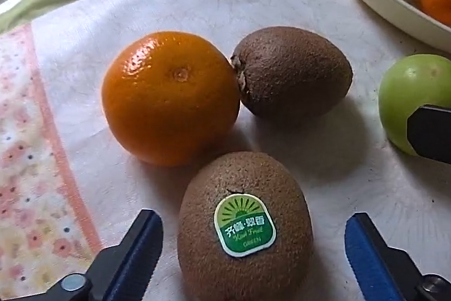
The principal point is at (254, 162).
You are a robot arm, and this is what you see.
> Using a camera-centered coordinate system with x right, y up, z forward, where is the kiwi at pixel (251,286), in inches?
(0.0, -1.9, 3.8)
